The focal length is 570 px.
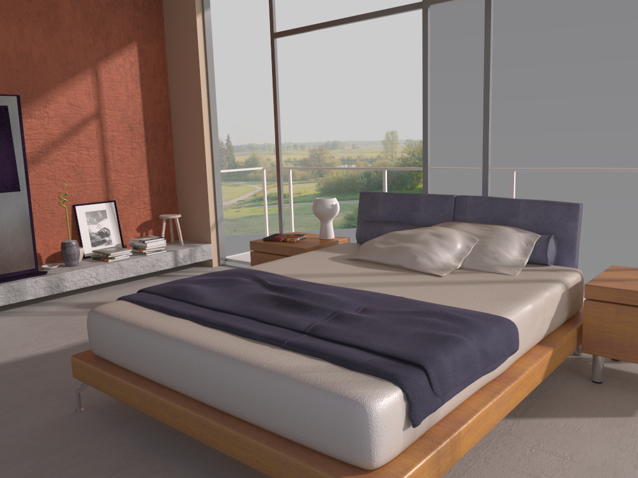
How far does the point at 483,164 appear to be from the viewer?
4.31 metres

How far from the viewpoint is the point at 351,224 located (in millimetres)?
24172

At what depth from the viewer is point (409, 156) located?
2413cm

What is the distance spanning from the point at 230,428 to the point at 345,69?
22.3m

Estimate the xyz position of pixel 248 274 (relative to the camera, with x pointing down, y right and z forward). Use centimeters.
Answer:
(21, -42, 337)

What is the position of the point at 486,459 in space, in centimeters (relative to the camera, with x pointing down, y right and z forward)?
(95, 72, 242)

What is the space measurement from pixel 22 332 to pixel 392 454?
11.6ft

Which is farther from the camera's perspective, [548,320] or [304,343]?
[548,320]

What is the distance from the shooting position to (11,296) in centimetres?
481

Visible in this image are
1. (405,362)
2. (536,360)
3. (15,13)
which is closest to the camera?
(405,362)

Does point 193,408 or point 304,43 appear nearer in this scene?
point 193,408

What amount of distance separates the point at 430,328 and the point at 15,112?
14.0 feet

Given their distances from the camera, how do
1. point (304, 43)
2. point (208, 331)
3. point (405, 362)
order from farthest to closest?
point (304, 43), point (208, 331), point (405, 362)

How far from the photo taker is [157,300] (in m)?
2.95

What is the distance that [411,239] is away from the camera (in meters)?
3.63

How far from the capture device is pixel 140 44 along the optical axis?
6151 millimetres

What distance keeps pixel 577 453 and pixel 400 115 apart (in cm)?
2231

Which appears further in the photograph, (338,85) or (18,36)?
(338,85)

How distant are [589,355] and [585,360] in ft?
0.33

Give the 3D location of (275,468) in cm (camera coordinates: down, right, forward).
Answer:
(81, -15, 200)

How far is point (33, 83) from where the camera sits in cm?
535

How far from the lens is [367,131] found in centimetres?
2364

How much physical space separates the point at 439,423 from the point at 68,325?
3390 mm
